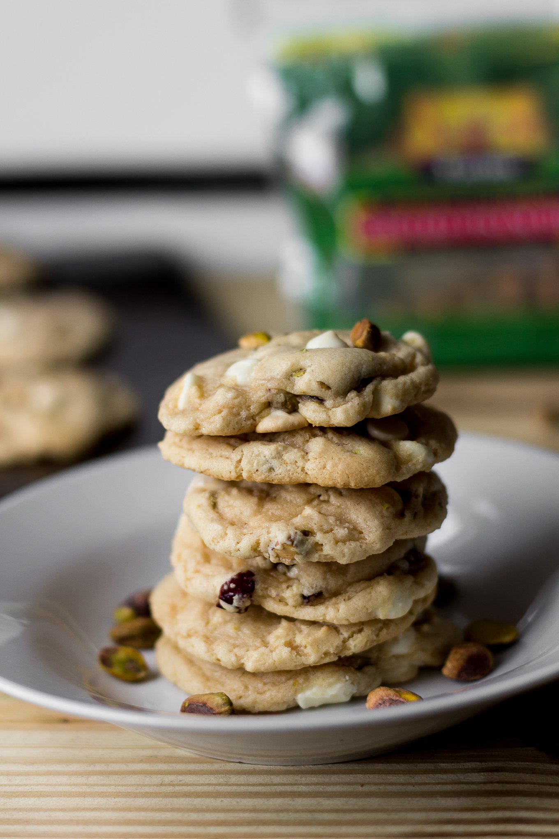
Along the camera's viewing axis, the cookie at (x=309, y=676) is thirty-two centimetres out.
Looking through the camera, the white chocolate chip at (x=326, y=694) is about thirty-two centimetres away.
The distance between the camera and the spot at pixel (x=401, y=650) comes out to thirty-three centimetres.
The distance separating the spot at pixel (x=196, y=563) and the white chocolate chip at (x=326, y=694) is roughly five centimetres.
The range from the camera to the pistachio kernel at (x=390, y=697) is thirty-one centimetres.
